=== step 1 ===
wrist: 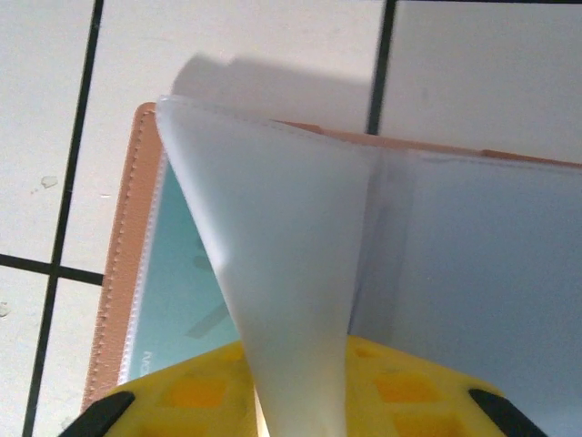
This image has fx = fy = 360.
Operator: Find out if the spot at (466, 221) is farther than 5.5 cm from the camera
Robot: yep
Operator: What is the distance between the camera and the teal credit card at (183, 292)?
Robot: 10.9 cm
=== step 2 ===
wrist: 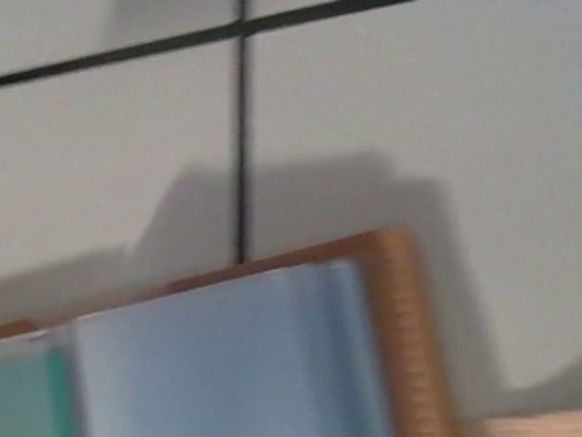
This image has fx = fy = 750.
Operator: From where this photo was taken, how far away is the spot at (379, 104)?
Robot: 16.5 cm
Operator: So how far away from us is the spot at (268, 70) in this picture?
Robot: 17.7 cm
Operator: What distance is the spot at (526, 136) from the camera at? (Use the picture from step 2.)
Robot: 15.2 cm
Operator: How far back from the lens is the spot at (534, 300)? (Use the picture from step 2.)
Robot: 14.7 cm
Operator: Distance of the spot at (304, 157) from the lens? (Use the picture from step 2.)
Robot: 17.0 cm
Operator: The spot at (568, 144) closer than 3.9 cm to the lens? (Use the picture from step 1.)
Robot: nope
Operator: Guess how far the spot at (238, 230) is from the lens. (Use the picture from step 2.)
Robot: 17.5 cm
